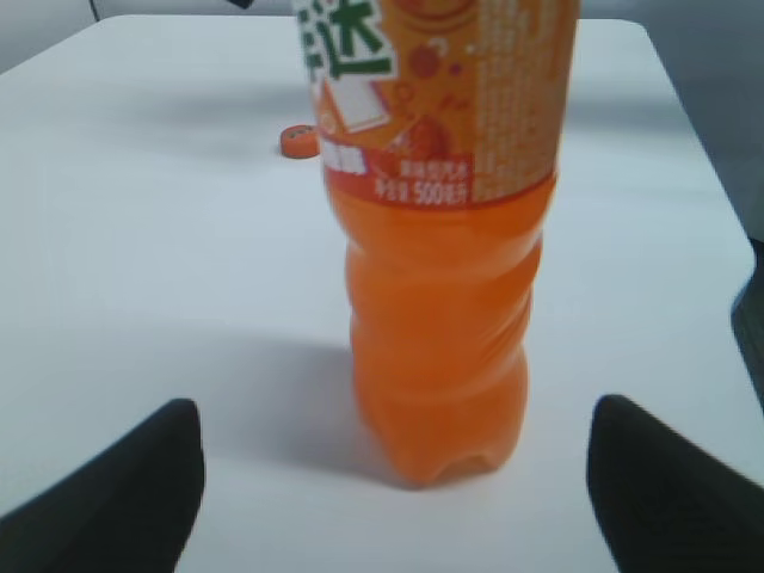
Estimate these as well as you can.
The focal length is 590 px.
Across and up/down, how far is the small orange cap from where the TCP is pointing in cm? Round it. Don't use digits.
Six centimetres left, two centimetres up
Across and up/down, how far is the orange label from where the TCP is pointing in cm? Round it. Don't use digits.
One centimetre right, seven centimetres up
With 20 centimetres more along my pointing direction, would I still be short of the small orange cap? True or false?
True
